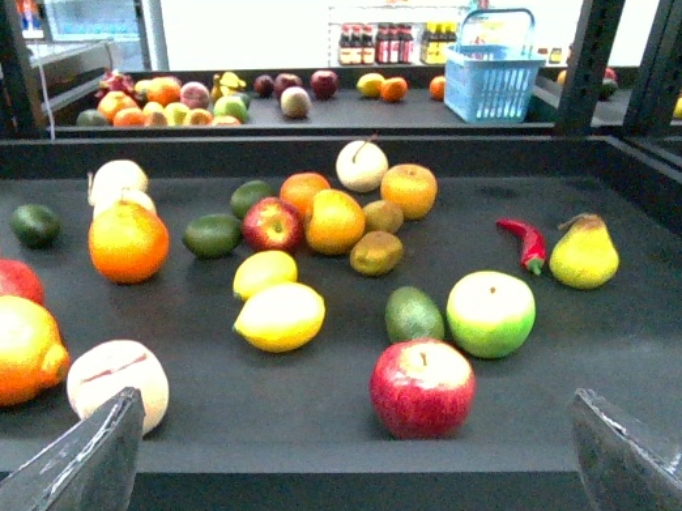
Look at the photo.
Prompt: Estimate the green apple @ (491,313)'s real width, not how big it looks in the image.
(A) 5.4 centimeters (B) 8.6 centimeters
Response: B

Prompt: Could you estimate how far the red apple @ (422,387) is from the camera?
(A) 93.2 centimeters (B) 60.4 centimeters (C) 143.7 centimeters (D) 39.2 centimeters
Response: D

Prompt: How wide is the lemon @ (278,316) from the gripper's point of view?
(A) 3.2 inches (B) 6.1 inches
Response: A

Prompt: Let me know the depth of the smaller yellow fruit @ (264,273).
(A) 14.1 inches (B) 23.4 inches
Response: B

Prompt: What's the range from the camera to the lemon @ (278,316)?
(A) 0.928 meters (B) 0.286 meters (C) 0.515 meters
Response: C

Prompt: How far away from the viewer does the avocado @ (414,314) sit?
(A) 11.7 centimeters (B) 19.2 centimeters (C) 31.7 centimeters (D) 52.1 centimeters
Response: D

